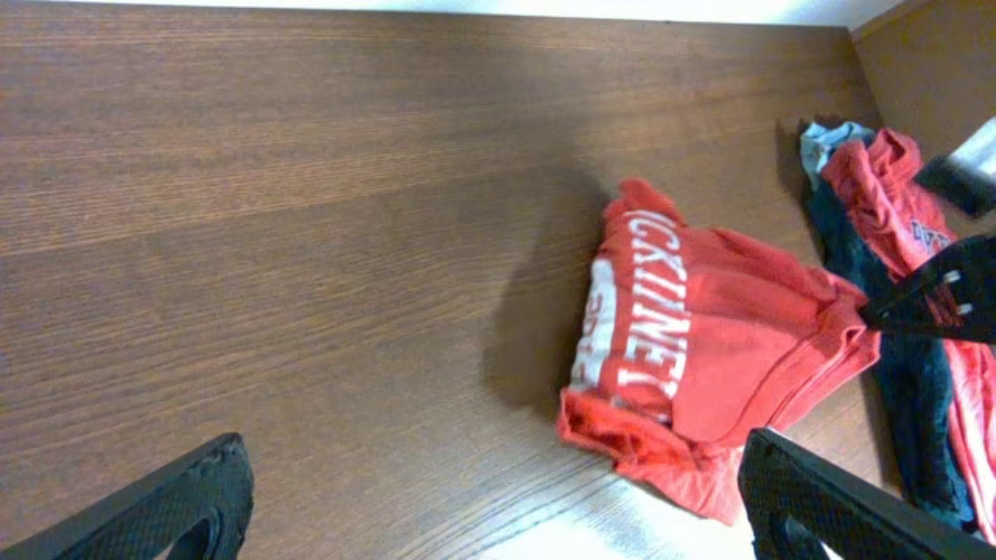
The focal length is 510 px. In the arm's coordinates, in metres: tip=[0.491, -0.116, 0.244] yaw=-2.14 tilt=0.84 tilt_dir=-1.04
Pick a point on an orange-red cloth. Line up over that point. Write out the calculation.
Orange-red cloth: at (724, 339)
Where the gripper would land: (311, 429)
Error right in the image ≈ 0.282 m
Error up in the image ≈ 0.068 m
Image right, in the arm's axes = (cos(yaw), sin(yaw)) = (cos(-2.14), sin(-2.14)) = (-0.539, -0.842)
Image up, in the arm's axes = (-sin(yaw), cos(yaw)) = (0.842, -0.539)
Move = error right × image right + error up × image up = 0.282 × (-0.539, -0.842) + 0.068 × (0.842, -0.539) = (-0.095, -0.274) m
New position = tip + move = (0.491, -0.116) + (-0.095, -0.274) = (0.396, -0.390) m
Distance to move = √((-0.095)² + (-0.274)²) = 0.290 m
Lined up to begin with (within 0.02 m)? 0.290 ≥ 0.02, so no
